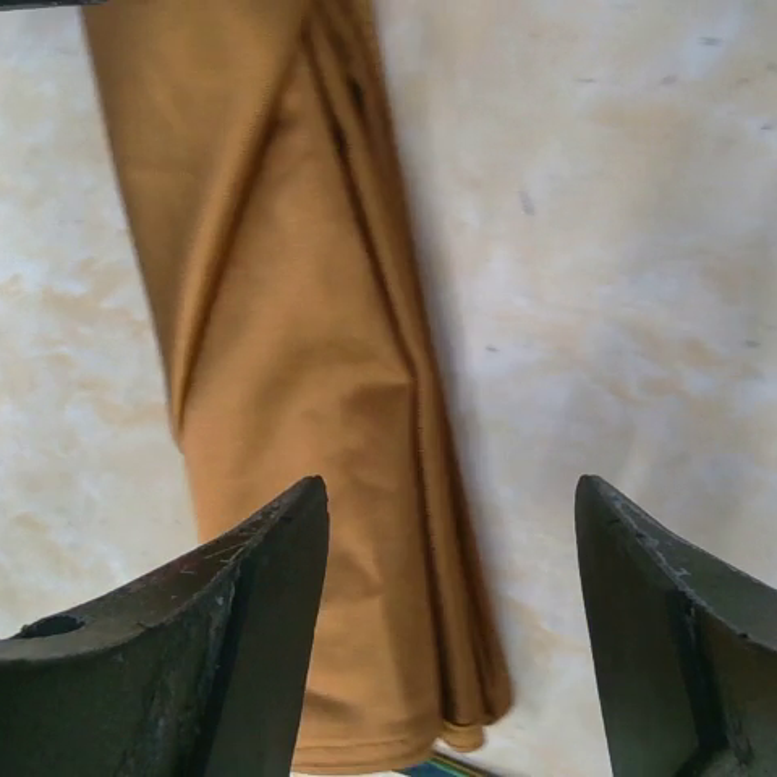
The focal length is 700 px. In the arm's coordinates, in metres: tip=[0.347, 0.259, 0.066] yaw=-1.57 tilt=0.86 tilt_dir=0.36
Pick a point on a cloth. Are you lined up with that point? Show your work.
Cloth: at (238, 80)
Where the gripper would land if lowered straight down: (520, 455)
Offset right in the image ≈ -0.073 m
Offset up in the image ≈ 0.101 m
Image right, in the arm's axes = (cos(yaw), sin(yaw)) = (cos(-1.57), sin(-1.57)) = (0.001, -1.000)
Image up, in the arm's axes = (-sin(yaw), cos(yaw)) = (1.000, 0.001)
Move = offset right · image right + offset up · image up = -0.073 · (0.001, -1.000) + 0.101 · (1.000, 0.001) = (0.101, 0.073) m
Goal = tip + move = (0.347, 0.259) + (0.101, 0.073) = (0.448, 0.332) m
Length of the move = √(0.101² + 0.073²) = 0.125 m
Lined up (within 0.02 m)? 0.125 ≥ 0.02, so no
